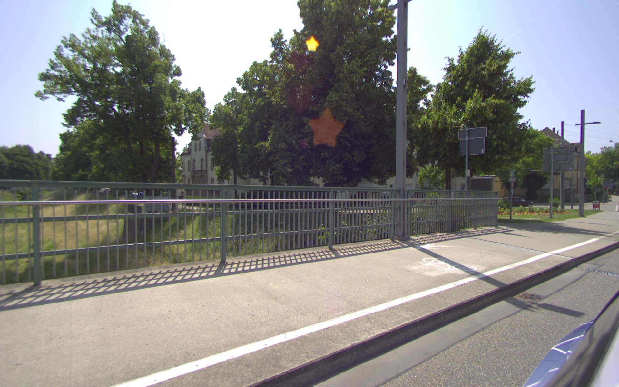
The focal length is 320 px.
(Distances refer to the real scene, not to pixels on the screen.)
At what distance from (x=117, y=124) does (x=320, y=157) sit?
22896 mm

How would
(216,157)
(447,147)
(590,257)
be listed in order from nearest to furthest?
1. (590,257)
2. (447,147)
3. (216,157)

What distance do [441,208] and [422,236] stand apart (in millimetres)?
1571

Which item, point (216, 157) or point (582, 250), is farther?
point (216, 157)

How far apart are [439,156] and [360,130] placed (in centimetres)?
487

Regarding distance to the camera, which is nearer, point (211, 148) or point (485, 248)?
point (485, 248)

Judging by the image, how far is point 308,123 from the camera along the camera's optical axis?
60.6ft

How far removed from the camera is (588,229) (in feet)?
39.5

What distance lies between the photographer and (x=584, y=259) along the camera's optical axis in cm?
707

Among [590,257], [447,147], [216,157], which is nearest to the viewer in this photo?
[590,257]

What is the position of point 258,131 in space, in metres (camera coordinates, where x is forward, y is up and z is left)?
(27.46, 4.85, 4.06)

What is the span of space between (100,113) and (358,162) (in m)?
24.8

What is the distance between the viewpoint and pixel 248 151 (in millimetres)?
25606

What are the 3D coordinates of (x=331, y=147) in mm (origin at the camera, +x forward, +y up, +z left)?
(19006, 2413, -1582)

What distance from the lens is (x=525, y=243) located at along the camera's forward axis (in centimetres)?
827

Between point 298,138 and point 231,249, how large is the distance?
7.77 meters

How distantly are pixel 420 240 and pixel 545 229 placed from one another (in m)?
6.50

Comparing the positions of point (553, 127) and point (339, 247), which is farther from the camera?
point (553, 127)

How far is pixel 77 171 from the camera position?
250ft

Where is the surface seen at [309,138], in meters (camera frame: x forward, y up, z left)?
(18.75, 2.90, -0.26)

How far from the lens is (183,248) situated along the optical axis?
22592 millimetres

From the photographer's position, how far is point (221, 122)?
3212 cm

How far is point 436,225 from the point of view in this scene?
33.8ft
